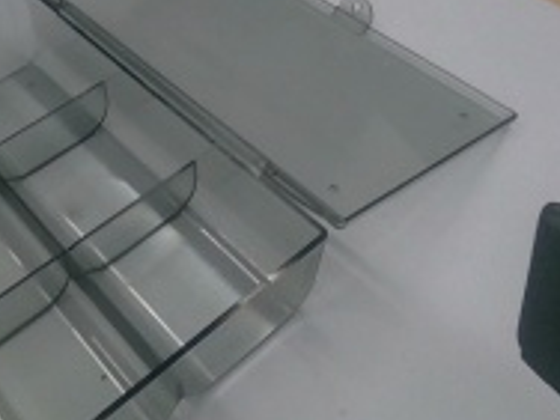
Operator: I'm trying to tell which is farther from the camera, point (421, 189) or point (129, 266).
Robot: Probably point (421, 189).
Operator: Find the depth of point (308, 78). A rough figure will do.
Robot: Around 0.31 metres.
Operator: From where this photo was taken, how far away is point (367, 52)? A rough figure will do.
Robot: The camera is 0.32 metres from point (367, 52).
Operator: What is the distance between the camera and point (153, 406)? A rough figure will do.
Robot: 0.19 metres, roughly.
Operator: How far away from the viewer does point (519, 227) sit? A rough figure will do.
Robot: 0.27 metres, roughly.
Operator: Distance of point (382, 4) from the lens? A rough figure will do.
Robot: Around 0.34 metres.
